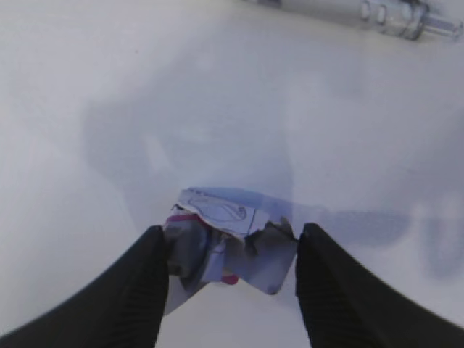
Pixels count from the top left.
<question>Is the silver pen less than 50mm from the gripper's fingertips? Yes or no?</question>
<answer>no</answer>
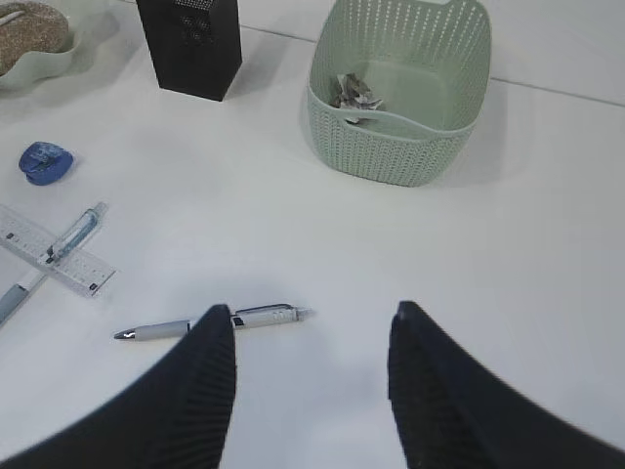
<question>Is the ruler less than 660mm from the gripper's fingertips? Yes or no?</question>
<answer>yes</answer>
